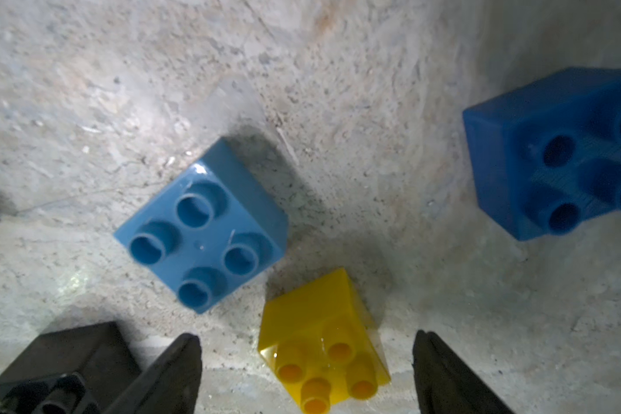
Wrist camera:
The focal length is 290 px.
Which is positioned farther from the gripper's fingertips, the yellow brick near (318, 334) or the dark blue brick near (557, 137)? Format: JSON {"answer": "dark blue brick"}
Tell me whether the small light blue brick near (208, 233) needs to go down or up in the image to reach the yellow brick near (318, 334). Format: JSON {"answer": "down"}
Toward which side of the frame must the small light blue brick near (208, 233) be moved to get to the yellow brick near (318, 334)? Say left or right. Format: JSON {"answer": "right"}
